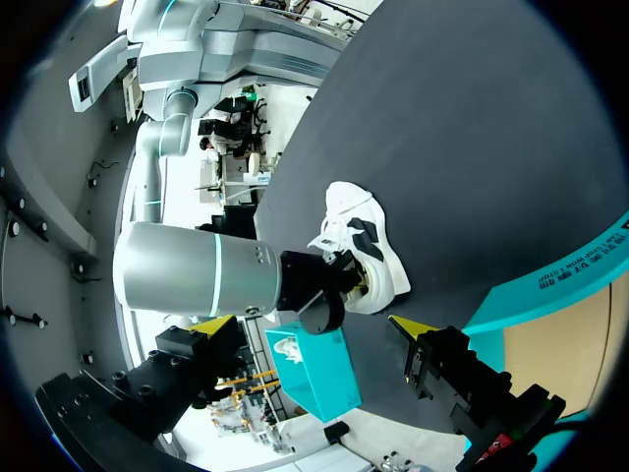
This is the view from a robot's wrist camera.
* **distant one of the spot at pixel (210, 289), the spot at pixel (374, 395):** The spot at pixel (374, 395).
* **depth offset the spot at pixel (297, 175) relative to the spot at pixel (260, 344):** -2262 mm.
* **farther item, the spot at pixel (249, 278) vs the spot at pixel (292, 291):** The spot at pixel (292, 291).
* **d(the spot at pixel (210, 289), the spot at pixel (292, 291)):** 108 mm.
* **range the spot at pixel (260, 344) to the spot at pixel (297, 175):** 3045 mm.
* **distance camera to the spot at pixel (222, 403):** 2254 mm.
